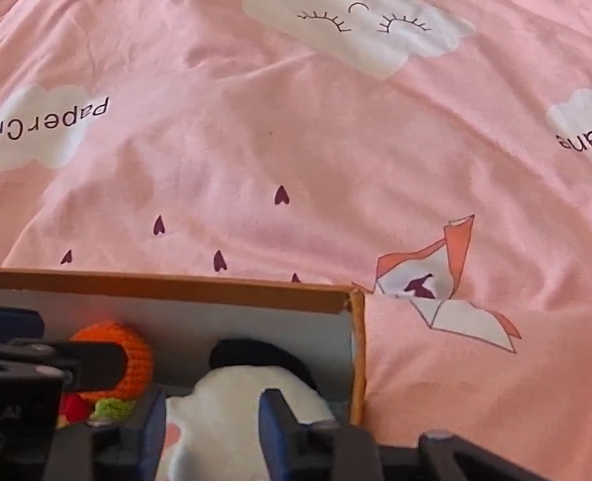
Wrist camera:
pixel <477, 462> distance from lens ... 8 centimetres
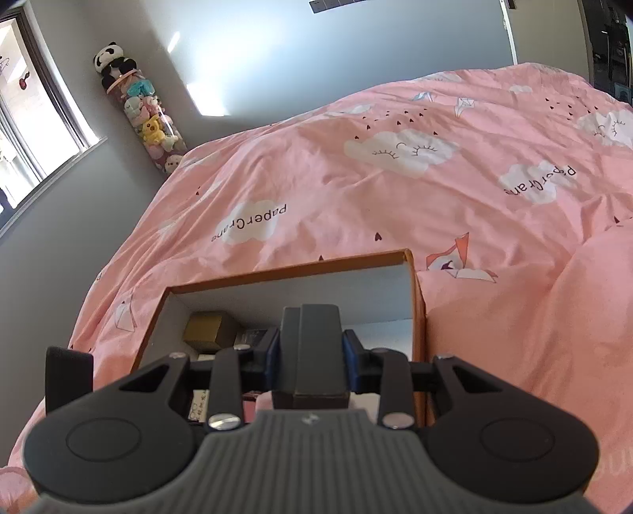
pixel <146, 157> distance from lens ... 179 centimetres
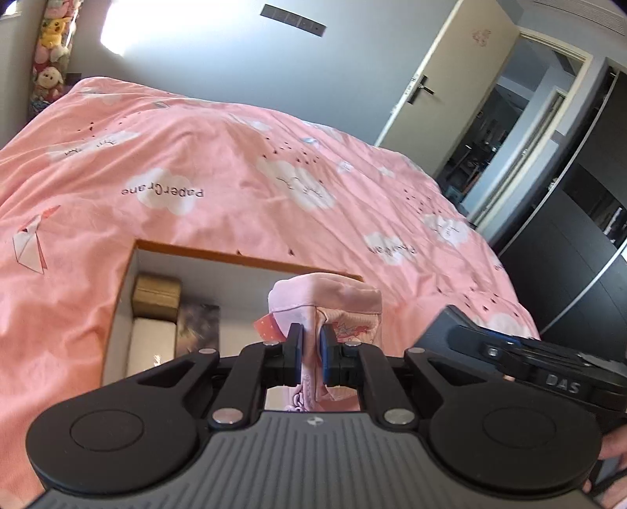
pixel <343, 199> distance from lens ... 81 centimetres
